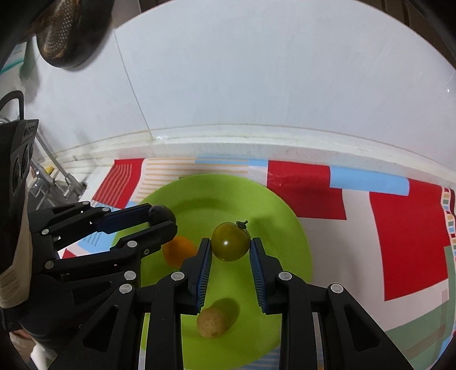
width of the green tomato:
25 mm.
direct distance the orange fruit at (178,249)–the green tomato at (230,240):
69 mm.
depth to the patchwork cloth:
158 mm.
depth at the green tomato:
105 mm.
